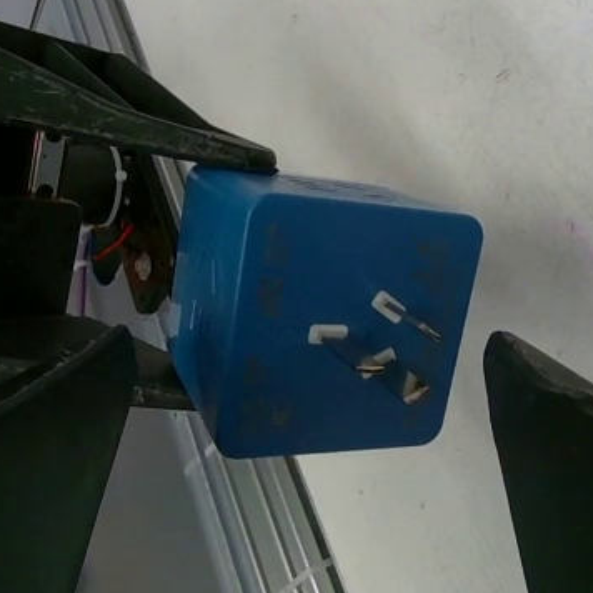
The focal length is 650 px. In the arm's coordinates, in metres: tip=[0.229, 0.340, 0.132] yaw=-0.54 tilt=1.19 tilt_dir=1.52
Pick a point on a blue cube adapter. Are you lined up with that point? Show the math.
Blue cube adapter: pixel (320, 300)
Where the gripper would land if lowered straight down: (309, 341)
Error right in the image: about 0.008 m
Error up in the image: about 0.010 m
Image right, in the arm's axes = (cos(yaw), sin(yaw)) = (cos(-0.54), sin(-0.54)) = (0.858, -0.514)
Image up, in the arm's axes = (-sin(yaw), cos(yaw)) = (0.514, 0.858)
Move = error right * image right + error up * image up = 0.008 * (0.858, -0.514) + 0.010 * (0.514, 0.858) = (0.012, 0.004) m
New position = tip + move = (0.229, 0.340) + (0.012, 0.004) = (0.241, 0.344) m
Length of the move = sqrt(0.012^2 + 0.004^2) = 0.013 m
Lined up (within 0.02 m)? 0.013 < 0.02, so yes
